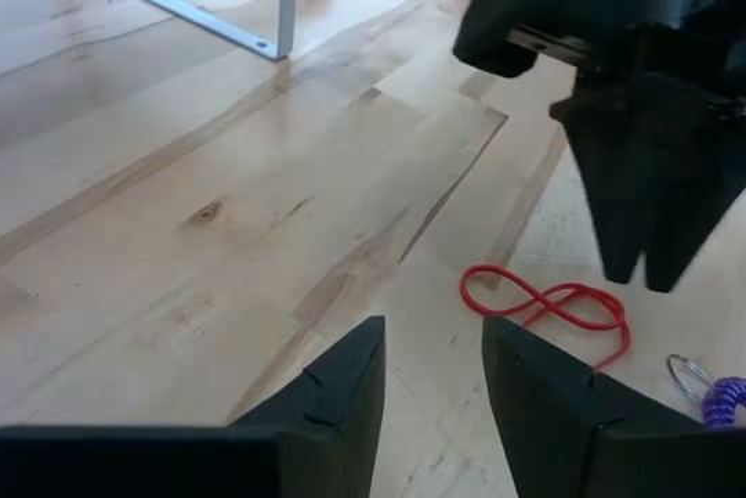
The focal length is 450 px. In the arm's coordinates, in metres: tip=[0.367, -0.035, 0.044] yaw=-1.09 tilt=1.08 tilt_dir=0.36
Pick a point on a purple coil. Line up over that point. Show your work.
Purple coil: pixel (734, 392)
Spot straight below the gripper: (384, 423)
Gap right in the picture ≈ 0.143 m
Gap up in the picture ≈ 0.020 m
Picture right, in the arm's axes = (cos(yaw), sin(yaw)) = (cos(-1.09), sin(-1.09)) = (0.462, -0.887)
Picture up, in the arm's axes = (-sin(yaw), cos(yaw)) = (0.887, 0.462)
Move = gap right × picture right + gap up × picture up = 0.143 × (0.462, -0.887) + 0.020 × (0.887, 0.462) = (0.084, -0.118) m
Goal = tip + move = (0.367, -0.035) + (0.084, -0.118) = (0.451, -0.153) m
Length of the move = √(0.084² + (-0.118)²) = 0.145 m
Lined up to begin with (within 0.02 m)? 0.145 ≥ 0.02, so no
